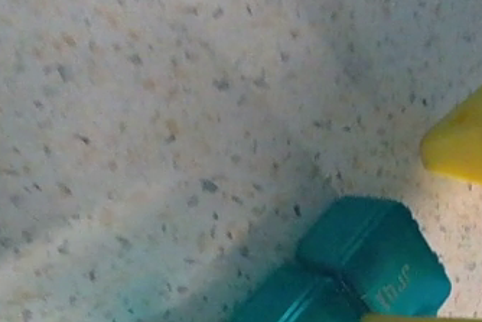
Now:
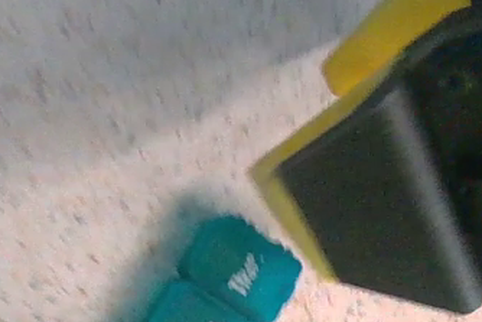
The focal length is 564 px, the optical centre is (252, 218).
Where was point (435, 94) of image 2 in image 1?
moved
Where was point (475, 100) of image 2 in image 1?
moved
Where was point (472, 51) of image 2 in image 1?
moved
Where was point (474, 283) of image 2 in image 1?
moved
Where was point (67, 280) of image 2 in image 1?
[41, 171]
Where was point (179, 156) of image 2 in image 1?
out of view
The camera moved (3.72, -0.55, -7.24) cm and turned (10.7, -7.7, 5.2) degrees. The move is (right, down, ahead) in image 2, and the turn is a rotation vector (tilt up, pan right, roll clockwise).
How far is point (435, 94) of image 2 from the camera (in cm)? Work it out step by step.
Same point in image 1: it moved, so can't triangulate
Depth ≈ 10.8 cm
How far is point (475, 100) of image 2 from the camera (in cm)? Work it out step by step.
Same point in image 1: it moved, so can't triangulate
Depth ≈ 10.7 cm
